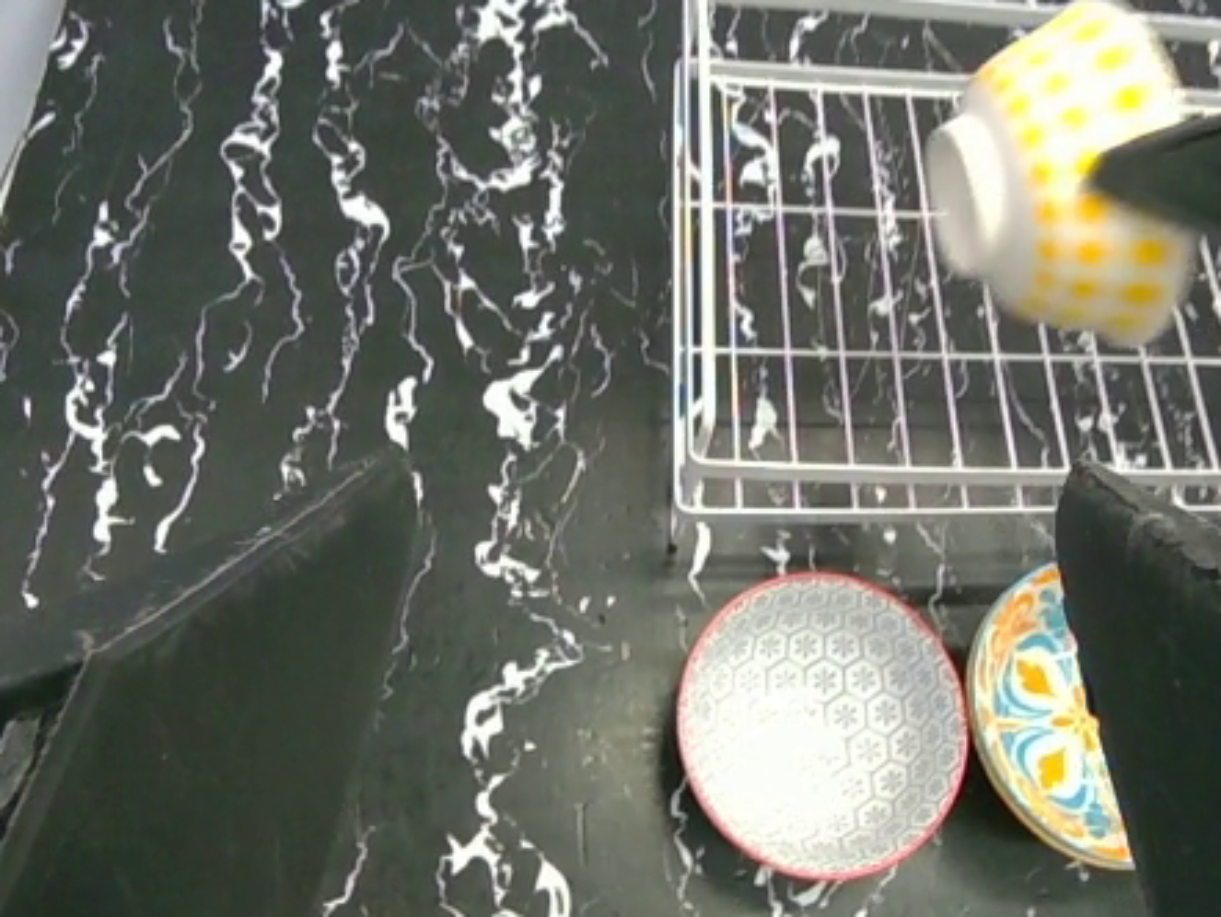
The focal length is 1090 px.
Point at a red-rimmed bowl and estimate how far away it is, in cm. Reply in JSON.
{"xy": [824, 713], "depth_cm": 45.6}
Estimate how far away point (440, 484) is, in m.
0.508
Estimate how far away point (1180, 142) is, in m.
0.312
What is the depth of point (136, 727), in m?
0.081
